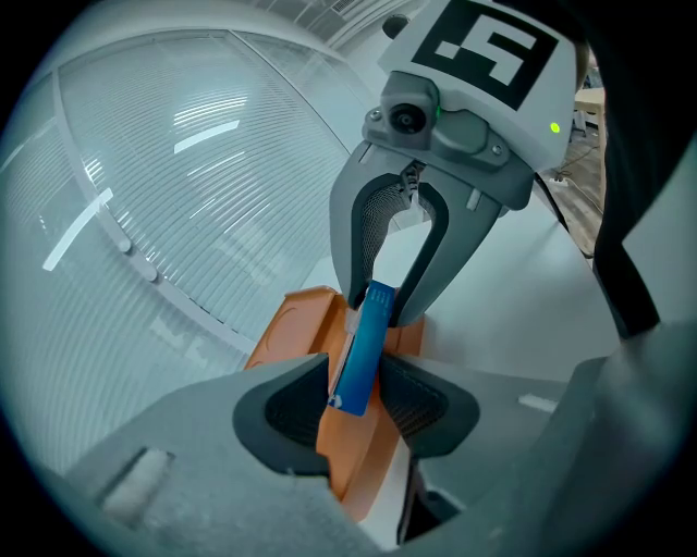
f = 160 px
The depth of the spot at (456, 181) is 10 centimetres.
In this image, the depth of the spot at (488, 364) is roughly 12 centimetres.
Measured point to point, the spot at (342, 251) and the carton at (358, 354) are 8 centimetres apart.
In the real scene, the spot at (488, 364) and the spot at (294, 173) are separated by 77 centimetres, point to point.
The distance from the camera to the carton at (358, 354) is 7 centimetres.
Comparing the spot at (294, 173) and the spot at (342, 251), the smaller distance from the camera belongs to the spot at (342, 251).
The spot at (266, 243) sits 47 centimetres from the camera.
